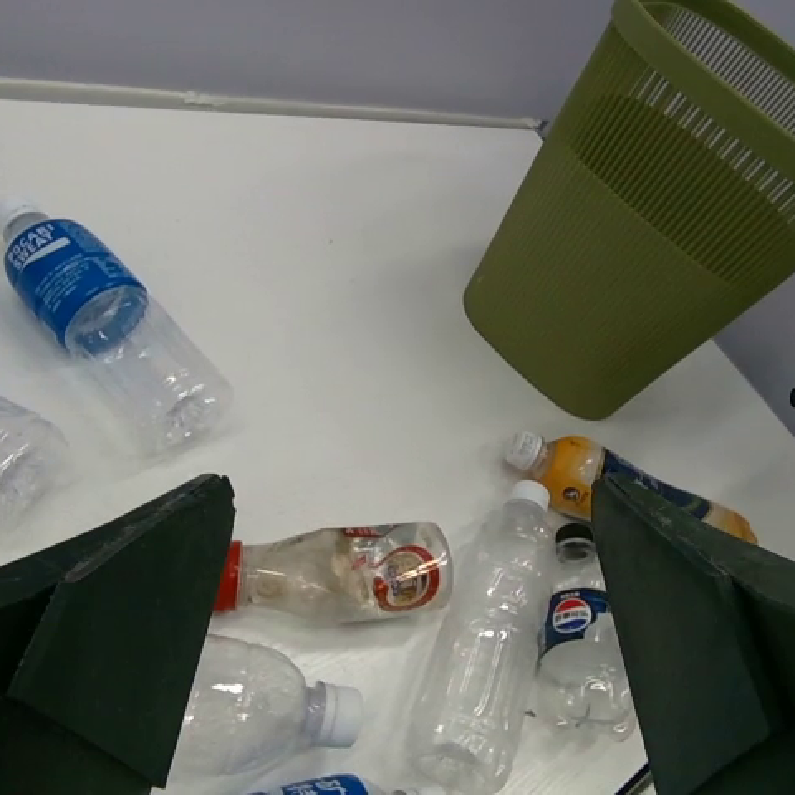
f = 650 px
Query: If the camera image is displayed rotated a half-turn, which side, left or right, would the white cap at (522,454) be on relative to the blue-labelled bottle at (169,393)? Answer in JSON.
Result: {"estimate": "left"}
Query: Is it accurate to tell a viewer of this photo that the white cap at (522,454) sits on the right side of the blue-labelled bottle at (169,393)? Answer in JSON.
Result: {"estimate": "yes"}
